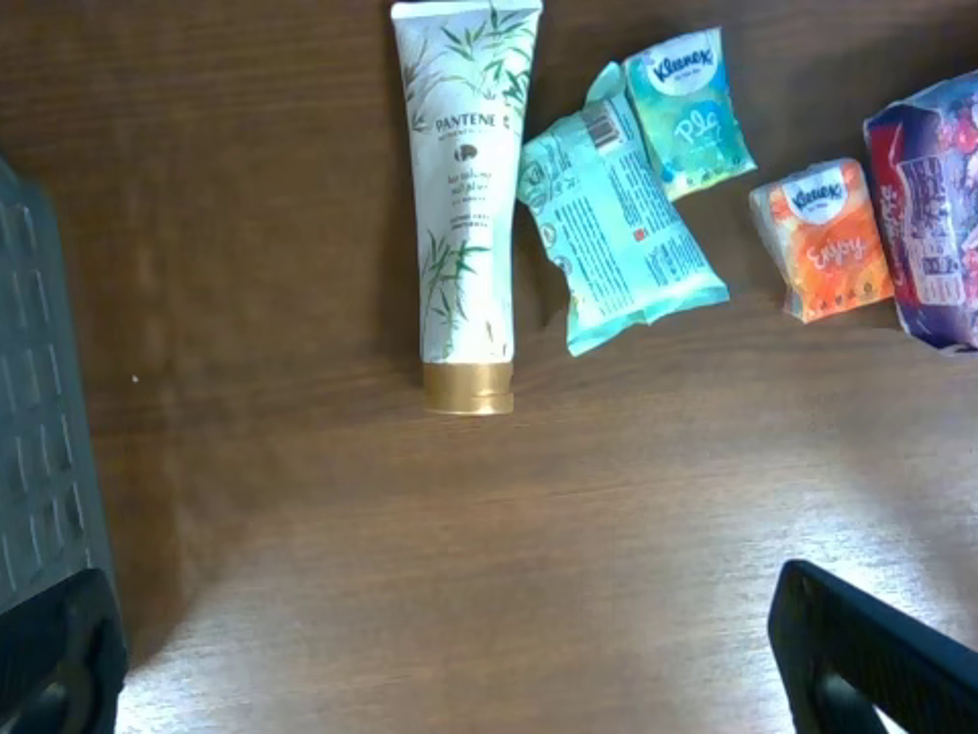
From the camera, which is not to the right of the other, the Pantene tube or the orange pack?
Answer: The Pantene tube
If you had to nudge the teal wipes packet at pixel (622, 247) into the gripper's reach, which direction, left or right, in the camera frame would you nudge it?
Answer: Left
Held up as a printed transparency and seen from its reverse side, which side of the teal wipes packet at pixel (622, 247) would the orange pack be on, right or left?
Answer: Left
